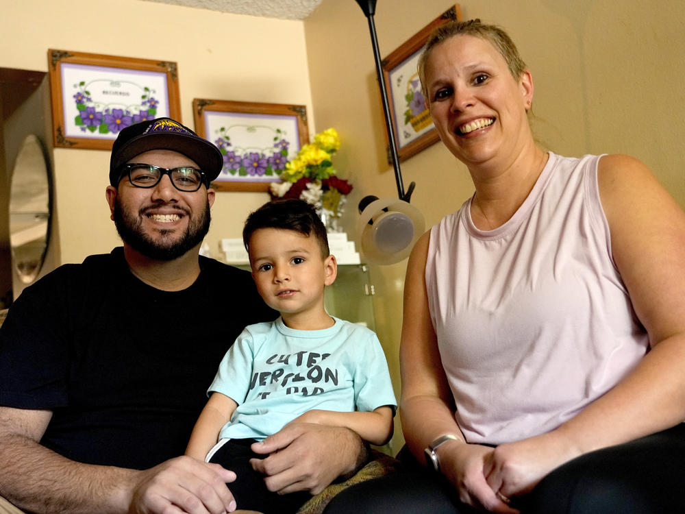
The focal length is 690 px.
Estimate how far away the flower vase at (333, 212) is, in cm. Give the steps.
Edge pixels: (331, 193), (331, 232)
Actual size ≈ 17.3 cm
Size in pixels = 232 - 193 = 39 px
Depth = focal length · actual size / size in pixels = 690 · 17.3 / 39 = 306.1 cm
